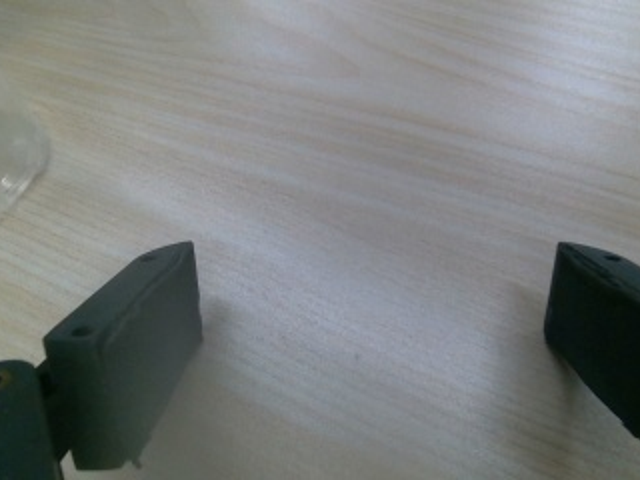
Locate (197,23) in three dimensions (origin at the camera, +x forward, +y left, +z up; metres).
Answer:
(0.181, 0.051, 0.090)

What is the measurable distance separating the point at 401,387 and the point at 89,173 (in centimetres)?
12.2

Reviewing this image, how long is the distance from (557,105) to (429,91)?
0.045 metres

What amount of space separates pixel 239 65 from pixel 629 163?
142 millimetres

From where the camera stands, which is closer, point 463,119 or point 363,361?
point 363,361

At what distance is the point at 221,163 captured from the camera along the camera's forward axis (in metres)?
0.147

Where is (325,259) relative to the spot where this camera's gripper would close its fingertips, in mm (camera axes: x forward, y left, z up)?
(16, 11, 1)

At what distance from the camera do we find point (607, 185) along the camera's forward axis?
0.442 feet

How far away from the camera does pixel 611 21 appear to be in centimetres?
17.1

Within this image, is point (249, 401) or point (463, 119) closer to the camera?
point (249, 401)

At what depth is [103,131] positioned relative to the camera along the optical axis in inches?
6.23

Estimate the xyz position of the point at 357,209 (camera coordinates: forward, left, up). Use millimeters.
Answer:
(136, -12, 10)

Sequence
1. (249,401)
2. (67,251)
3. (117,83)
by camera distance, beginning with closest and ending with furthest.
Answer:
(249,401) → (67,251) → (117,83)

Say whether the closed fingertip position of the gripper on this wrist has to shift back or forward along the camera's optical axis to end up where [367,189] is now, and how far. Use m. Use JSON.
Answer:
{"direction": "forward", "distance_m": 0.027}

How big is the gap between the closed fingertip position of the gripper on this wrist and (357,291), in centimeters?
1.4

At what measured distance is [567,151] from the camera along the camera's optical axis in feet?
0.465

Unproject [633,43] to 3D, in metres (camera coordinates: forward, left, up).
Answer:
(0.165, -0.123, 0.077)

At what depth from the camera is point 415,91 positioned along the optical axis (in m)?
0.158

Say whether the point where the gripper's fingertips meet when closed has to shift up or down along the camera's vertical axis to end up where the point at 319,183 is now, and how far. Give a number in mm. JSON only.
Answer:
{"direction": "up", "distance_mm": 25}

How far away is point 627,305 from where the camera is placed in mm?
70

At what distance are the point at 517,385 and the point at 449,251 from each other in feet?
0.132

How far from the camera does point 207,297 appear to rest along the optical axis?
4.98 inches

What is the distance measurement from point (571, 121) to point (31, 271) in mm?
183

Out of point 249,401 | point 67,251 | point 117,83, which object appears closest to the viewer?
point 249,401

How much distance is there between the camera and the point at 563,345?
91 millimetres
